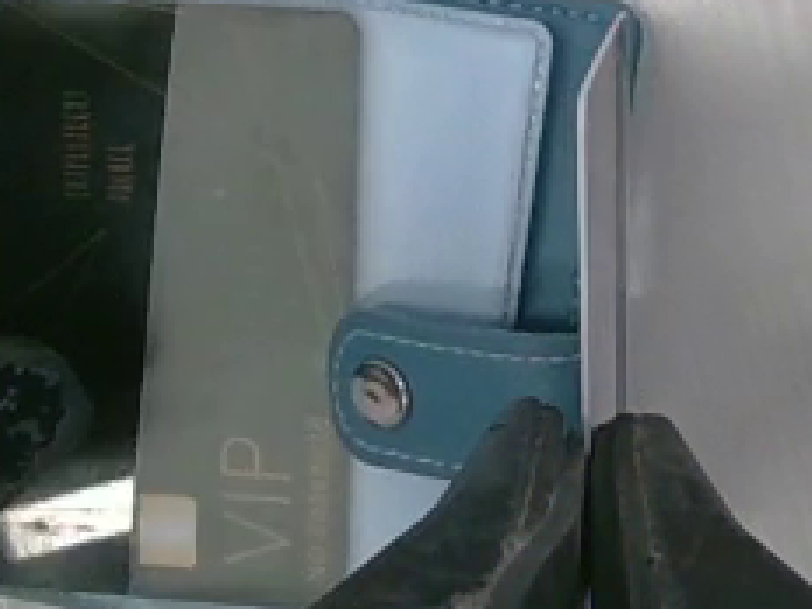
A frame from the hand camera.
Does the grey VIP card at (243, 460) come in wider than 0.63 inches? Format: JSON
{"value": true}
Toward which side of the image, left or right, must the black VIP credit card at (166, 145) move to be horizontally centred? Format: JSON
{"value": "right"}
In the camera's frame, what displacement brings the grey VIP card at (243, 460) to where the black VIP credit card at (166, 145) is? Give left/right, up/down and forward/back. Measure in inches. Use signs: + is right and down and forward. Format: JSON
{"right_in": -0.4, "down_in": -1.7, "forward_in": -0.2}
